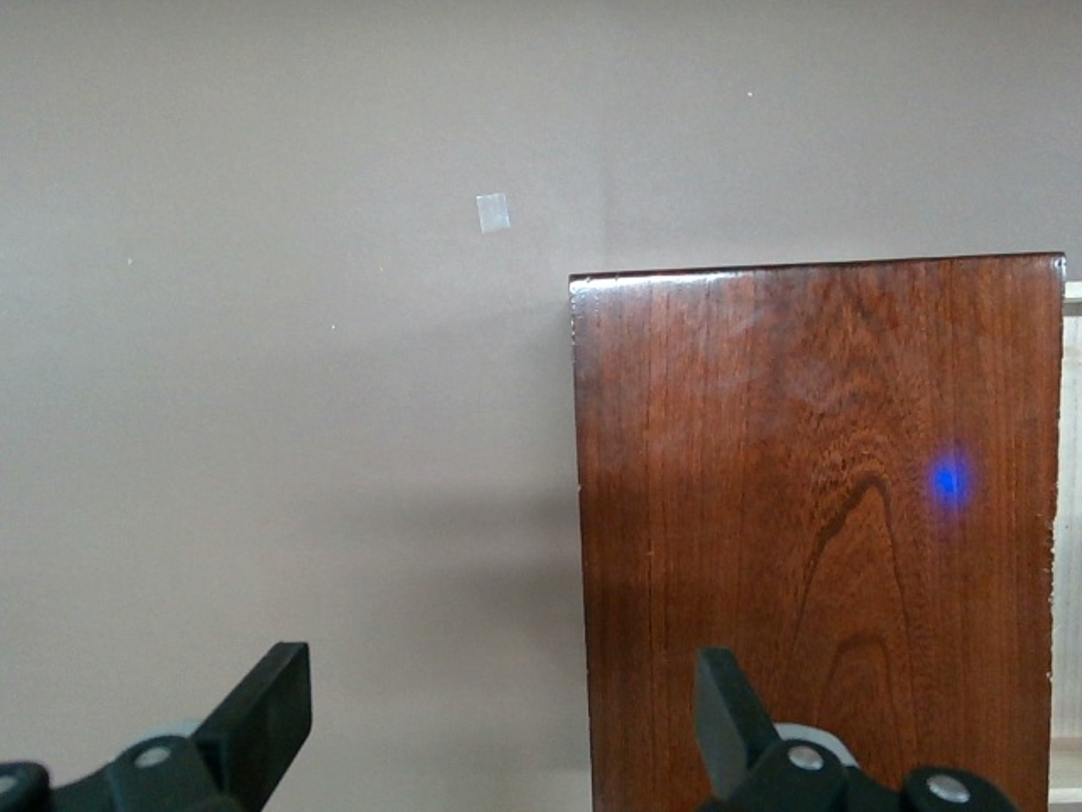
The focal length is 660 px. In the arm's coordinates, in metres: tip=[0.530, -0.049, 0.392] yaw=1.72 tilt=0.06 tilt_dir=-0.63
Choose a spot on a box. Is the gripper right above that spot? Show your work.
Box: pixel (812, 508)
Spot straight below the gripper: (553, 426)
Error right in the picture ~ 0.143 m
Error up in the picture ~ -0.014 m
Picture right, in the arm's axes = (cos(yaw), sin(yaw)) = (cos(1.72), sin(1.72)) = (-0.149, 0.989)
Picture up, in the arm's axes = (-sin(yaw), cos(yaw)) = (-0.989, -0.149)
Move = error right * picture right + error up * picture up = 0.143 * (-0.149, 0.989) + (-0.014) * (-0.989, -0.149) = (-0.007, 0.144) m
Goal = tip + move = (0.530, -0.049) + (-0.007, 0.144) = (0.523, 0.095) m
Length of the move = sqrt((-0.007)**2 + 0.144**2) = 0.144 m
Lined up (within 0.02 m)? 0.144 >= 0.02, so no
